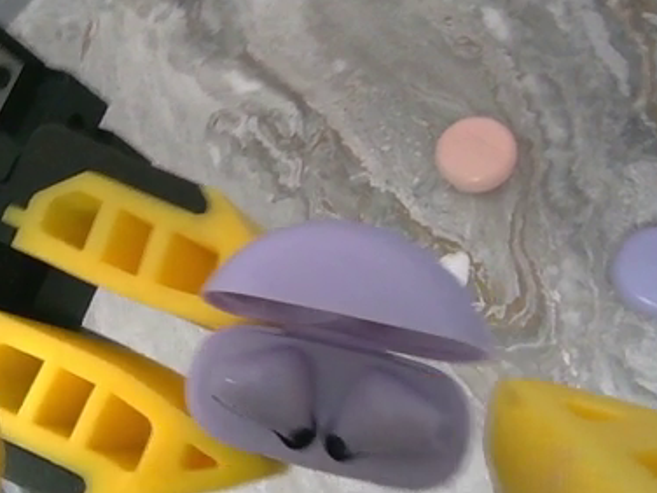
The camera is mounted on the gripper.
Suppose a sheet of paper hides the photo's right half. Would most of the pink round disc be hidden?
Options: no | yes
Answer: yes
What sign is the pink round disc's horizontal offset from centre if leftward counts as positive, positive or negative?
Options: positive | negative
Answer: negative
